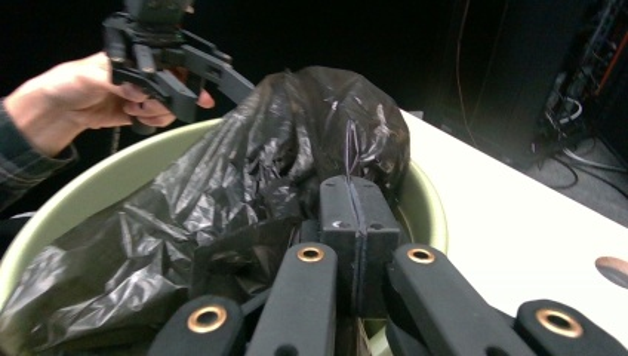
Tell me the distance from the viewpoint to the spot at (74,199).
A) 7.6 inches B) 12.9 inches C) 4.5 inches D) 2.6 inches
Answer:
A) 7.6 inches
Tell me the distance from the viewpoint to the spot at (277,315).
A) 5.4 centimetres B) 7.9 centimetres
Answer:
A) 5.4 centimetres
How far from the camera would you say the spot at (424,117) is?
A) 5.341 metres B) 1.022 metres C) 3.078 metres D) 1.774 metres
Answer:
D) 1.774 metres
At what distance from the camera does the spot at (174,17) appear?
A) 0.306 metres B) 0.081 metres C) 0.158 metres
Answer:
A) 0.306 metres
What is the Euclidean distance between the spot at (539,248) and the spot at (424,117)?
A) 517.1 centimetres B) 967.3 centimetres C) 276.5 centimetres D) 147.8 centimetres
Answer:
D) 147.8 centimetres
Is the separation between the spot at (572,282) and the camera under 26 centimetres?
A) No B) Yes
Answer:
A) No
